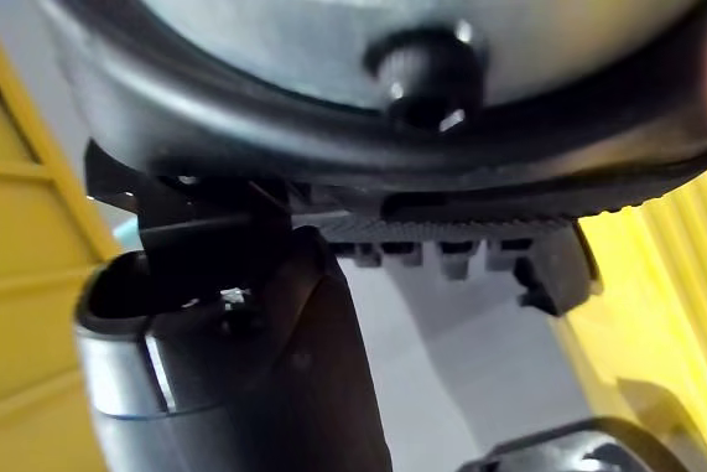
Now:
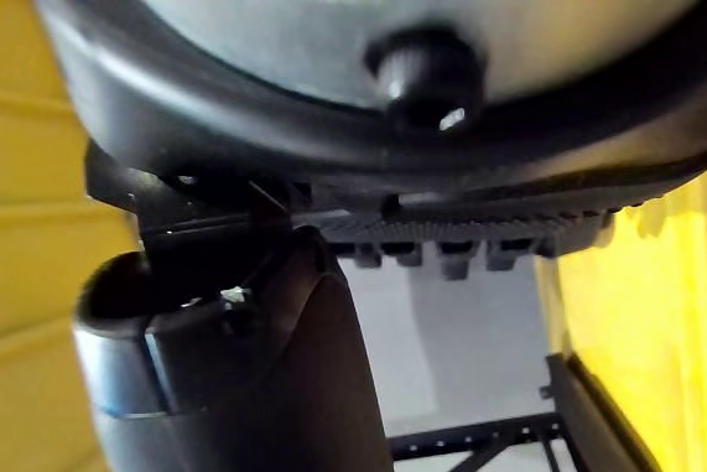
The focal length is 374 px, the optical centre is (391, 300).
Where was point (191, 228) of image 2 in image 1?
on the gripper
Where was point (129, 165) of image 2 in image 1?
on the gripper
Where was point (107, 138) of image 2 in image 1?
on the gripper
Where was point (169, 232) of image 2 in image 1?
on the gripper
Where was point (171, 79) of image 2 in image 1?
on the gripper
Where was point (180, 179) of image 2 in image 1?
on the gripper
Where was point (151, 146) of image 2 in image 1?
on the gripper
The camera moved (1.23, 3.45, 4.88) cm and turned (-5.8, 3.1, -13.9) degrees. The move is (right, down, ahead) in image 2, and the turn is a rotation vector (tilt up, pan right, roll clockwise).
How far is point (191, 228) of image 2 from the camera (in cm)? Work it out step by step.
Match in image 1: it moves with the camera, so can't triangulate
Depth by eye ≈ 6.6 cm
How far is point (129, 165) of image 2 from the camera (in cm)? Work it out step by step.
Match in image 1: it moves with the camera, so can't triangulate
Depth by eye ≈ 6.4 cm
